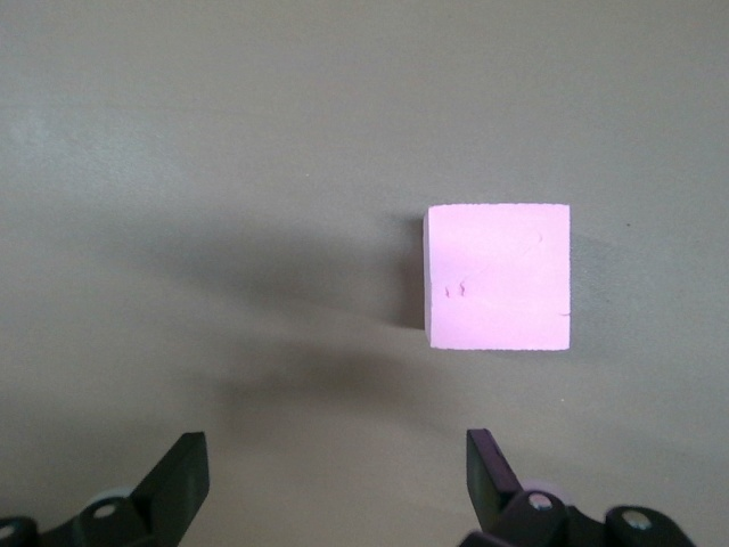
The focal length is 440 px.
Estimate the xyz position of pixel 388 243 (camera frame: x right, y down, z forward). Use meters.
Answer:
(0.012, -0.018, 0.250)

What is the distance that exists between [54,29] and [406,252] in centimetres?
24.9

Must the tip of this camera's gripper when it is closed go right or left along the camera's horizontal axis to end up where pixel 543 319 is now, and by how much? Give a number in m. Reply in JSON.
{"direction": "right", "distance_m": 0.086}

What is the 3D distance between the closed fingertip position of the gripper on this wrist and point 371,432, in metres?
0.096

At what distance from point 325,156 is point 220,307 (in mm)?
107

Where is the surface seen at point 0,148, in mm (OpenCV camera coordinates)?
(-223, -77, 266)

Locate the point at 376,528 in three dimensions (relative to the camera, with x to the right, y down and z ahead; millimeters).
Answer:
(5, 147, 255)

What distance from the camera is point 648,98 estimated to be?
23.6cm

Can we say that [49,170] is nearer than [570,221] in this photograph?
No

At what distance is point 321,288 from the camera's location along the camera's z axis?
0.253 meters

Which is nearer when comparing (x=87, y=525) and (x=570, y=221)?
(x=87, y=525)

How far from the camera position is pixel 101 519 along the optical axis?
99 mm

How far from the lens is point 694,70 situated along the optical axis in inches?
9.21

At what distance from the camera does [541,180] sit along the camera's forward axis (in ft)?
0.795

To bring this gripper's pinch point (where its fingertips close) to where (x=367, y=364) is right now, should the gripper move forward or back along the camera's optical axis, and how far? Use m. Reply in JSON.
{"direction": "forward", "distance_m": 0.089}

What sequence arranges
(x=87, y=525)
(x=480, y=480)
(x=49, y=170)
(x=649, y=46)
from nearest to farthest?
(x=87, y=525), (x=480, y=480), (x=649, y=46), (x=49, y=170)

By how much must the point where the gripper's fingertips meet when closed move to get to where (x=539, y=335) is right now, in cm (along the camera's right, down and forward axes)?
(8.4, -3.4, 2.4)

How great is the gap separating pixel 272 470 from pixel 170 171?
18.6 centimetres

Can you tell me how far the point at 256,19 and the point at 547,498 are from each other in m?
0.271

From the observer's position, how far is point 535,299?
0.188 m

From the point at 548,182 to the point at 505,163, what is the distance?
0.026 metres

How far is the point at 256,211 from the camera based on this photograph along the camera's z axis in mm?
255

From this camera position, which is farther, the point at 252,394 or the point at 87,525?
the point at 252,394

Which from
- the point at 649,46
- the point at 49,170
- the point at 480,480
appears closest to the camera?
the point at 480,480

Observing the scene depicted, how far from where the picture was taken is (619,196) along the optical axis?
23.9 cm

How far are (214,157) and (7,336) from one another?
171 mm

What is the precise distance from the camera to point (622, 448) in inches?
9.56
